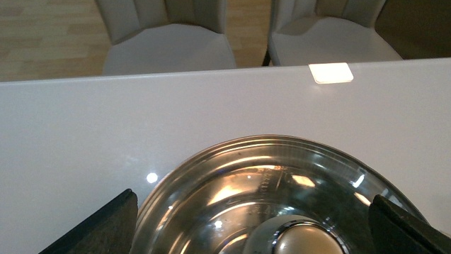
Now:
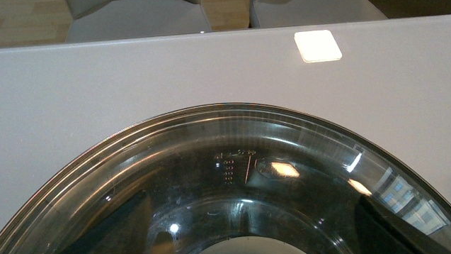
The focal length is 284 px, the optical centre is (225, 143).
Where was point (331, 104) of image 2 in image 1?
[341, 132]
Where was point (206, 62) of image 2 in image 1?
[238, 93]
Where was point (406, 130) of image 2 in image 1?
[403, 155]
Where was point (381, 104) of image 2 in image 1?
[383, 133]
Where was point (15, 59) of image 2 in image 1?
[84, 86]
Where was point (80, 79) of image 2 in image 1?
[137, 104]
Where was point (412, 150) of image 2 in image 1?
[407, 172]
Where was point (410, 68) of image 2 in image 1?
[408, 103]
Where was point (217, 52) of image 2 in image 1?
[247, 85]
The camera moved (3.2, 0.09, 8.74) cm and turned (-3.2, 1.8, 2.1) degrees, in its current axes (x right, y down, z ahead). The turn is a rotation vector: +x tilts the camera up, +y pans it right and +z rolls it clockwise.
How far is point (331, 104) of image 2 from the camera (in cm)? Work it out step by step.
Same point in image 1: (341, 132)
Lens distortion: small
With the camera's turn undone = (341, 132) rotated by (3.2, -1.8, -2.1) degrees = (330, 112)
Parallax in y = 112 - 104 = 8 px, too small to triangulate
Estimated depth ≈ 37.8 cm
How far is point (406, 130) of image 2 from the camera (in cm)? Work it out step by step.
Same point in image 1: (403, 155)
Lens distortion: small
With the camera's turn undone = (403, 155) rotated by (3.2, -1.8, -2.1) degrees = (391, 133)
Parallax in x = 391 - 406 = -15 px
Pixels from centre = 391 - 225 = 166 px
Depth = (focal length · move right - pixels from centre · move ahead) / parallax = (284 · 3.2 - 166 · 8.74) / (-15) = (908.8 - 1450.84) / (-15) = -542.04 / (-15) = 36.1 cm
